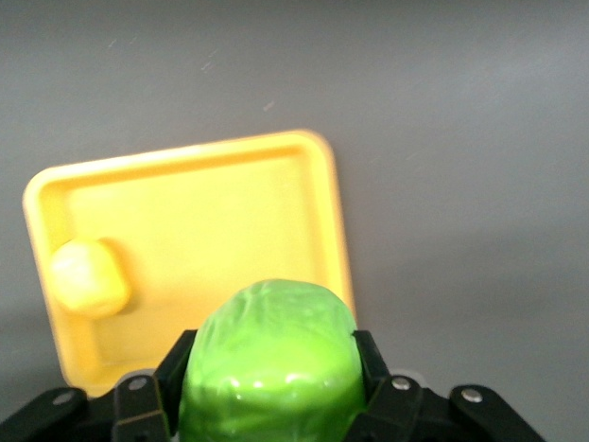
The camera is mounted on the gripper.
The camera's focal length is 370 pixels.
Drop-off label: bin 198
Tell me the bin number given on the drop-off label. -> The drop-off label gives bin 198.
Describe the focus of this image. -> Slightly blurry and soft
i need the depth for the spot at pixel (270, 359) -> 11.5 cm.
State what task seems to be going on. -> Placing a green object in a yellow tray
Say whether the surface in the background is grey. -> Yes, the surface in the background is grey.
